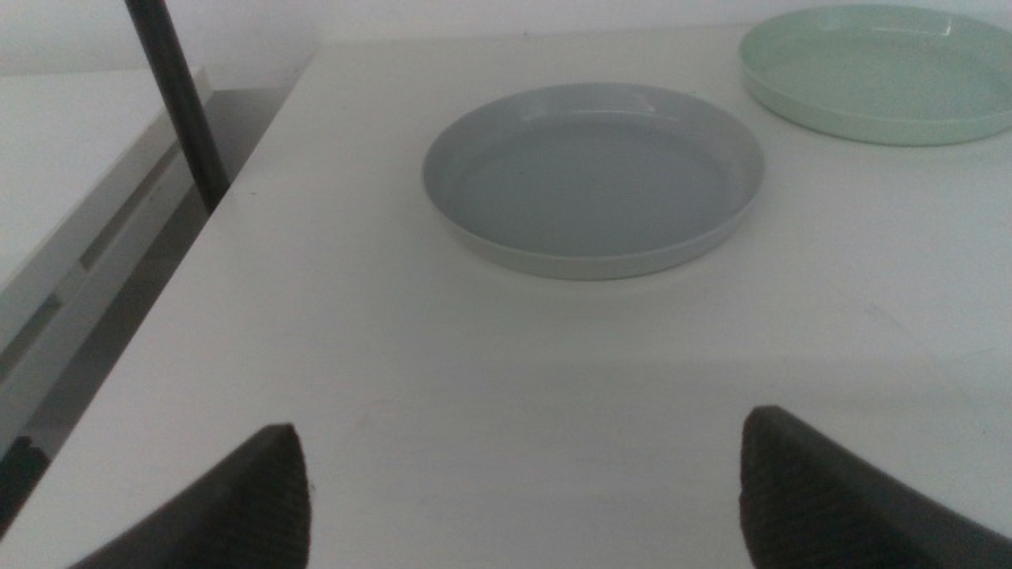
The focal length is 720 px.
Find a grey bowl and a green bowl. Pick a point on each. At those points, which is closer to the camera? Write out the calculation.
Grey bowl: pixel (593, 177), depth ≈ 41.4 cm
Green bowl: pixel (886, 70), depth ≈ 50.2 cm
Depths: 41.4 < 50.2
Closer to the camera: grey bowl
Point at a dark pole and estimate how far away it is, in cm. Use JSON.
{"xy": [177, 103], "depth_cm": 40.6}
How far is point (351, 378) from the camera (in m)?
0.31
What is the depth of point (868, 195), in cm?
38.4
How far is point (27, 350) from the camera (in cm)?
36.6
